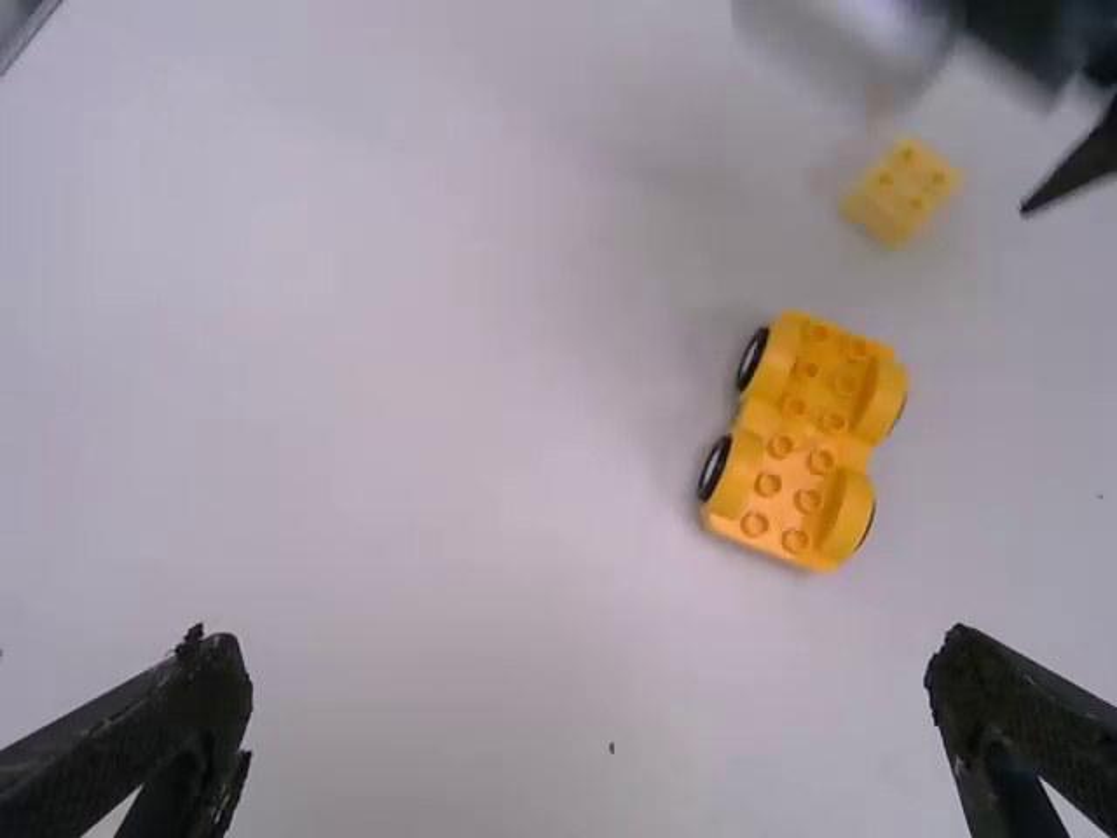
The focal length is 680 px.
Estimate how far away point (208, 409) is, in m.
0.28
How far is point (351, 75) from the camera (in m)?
0.31
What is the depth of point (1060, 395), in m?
0.29
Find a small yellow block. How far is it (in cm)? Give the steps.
Location: (903, 192)
Edge pixels: (870, 166), (928, 219)
Size in pixels = sqrt((928 - 870)^2 + (219 - 166)^2) = 79 px
Real size: about 3.3 cm
Distance = focal length * real size / size in pixels = 680 * 3.3 / 79 = 28.4 cm
